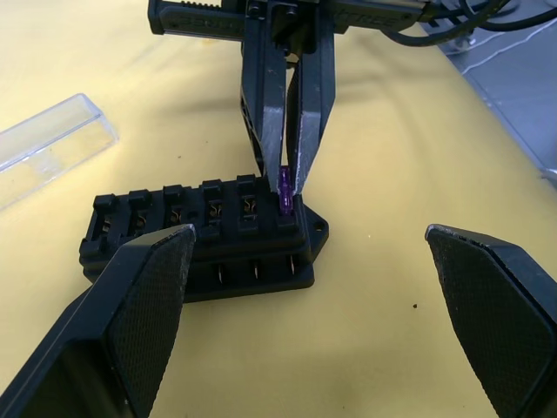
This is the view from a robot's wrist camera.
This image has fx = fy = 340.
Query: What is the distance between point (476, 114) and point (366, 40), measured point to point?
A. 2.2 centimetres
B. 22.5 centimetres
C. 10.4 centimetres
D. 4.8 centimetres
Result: C
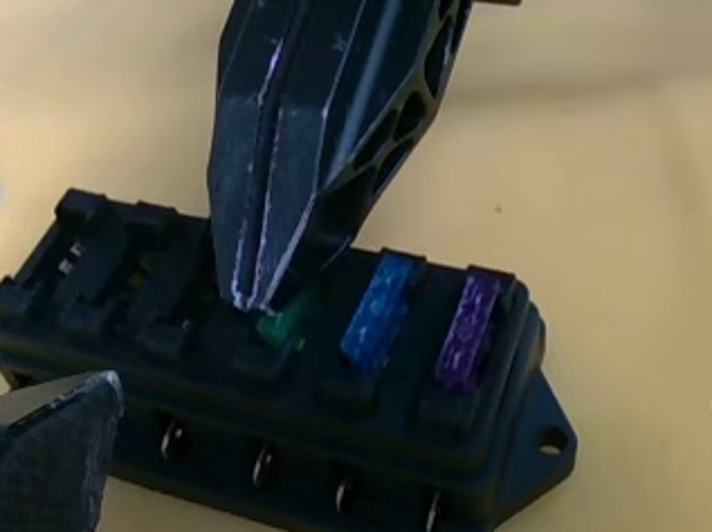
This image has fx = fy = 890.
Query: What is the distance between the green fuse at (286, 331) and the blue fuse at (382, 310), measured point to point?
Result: 1.5 centimetres
